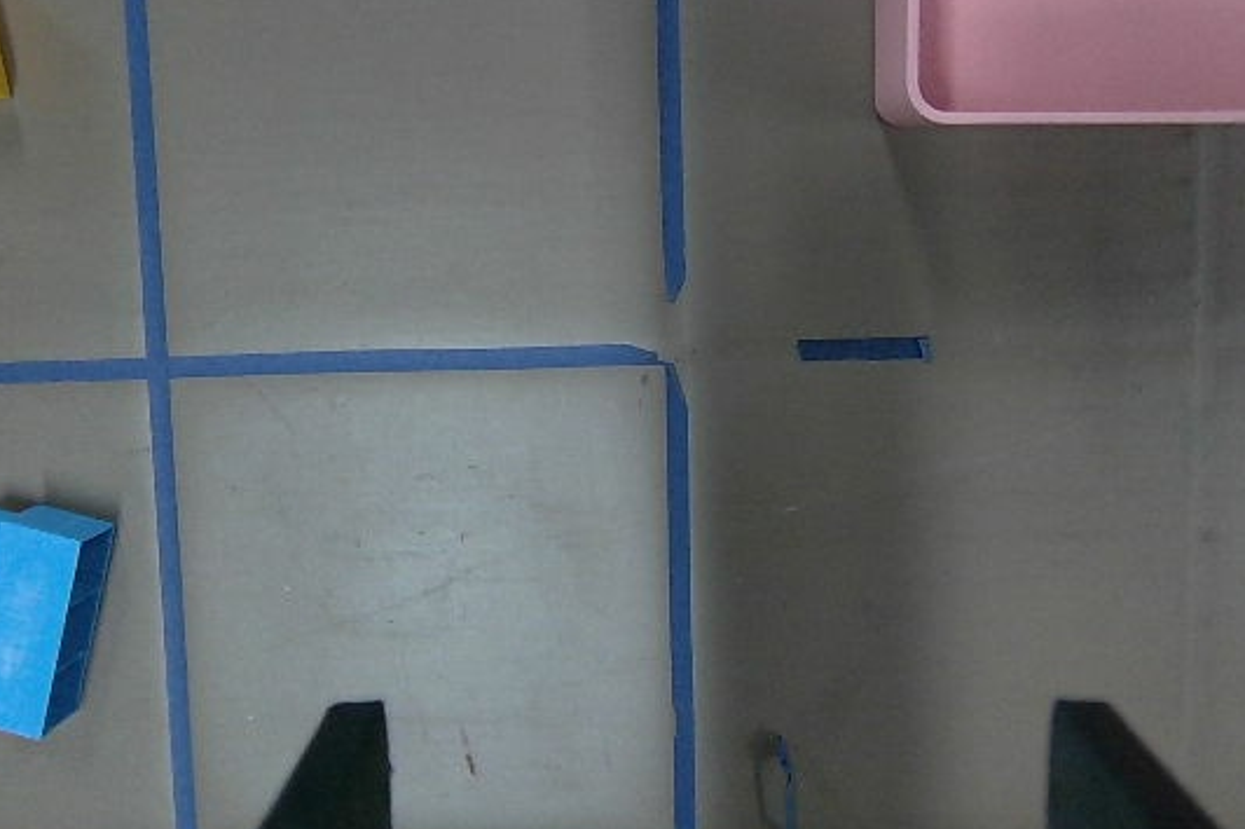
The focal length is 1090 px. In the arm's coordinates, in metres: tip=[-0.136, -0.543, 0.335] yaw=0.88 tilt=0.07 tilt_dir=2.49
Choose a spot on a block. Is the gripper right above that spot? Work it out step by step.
Block: at (31, 610)
Going straight down, the gripper lands at: (678, 420)
Gap right in the image ≈ -0.289 m
Gap up in the image ≈ -0.076 m
Image right, in the arm's axes = (cos(yaw), sin(yaw)) = (cos(0.88), sin(0.88)) = (0.637, 0.771)
Image up, in the arm's axes = (-sin(yaw), cos(yaw)) = (-0.771, 0.637)
Move = gap right × image right + gap up × image up = -0.289 × (0.637, 0.771) + (-0.076) × (-0.771, 0.637) = (-0.125, -0.271) m
Target = tip + move = (-0.136, -0.543) + (-0.125, -0.271) = (-0.261, -0.814) m
Distance to move = √((-0.125)² + (-0.271)²) = 0.298 m
Lined up (within 0.02 m)? 0.298 ≥ 0.02, so no
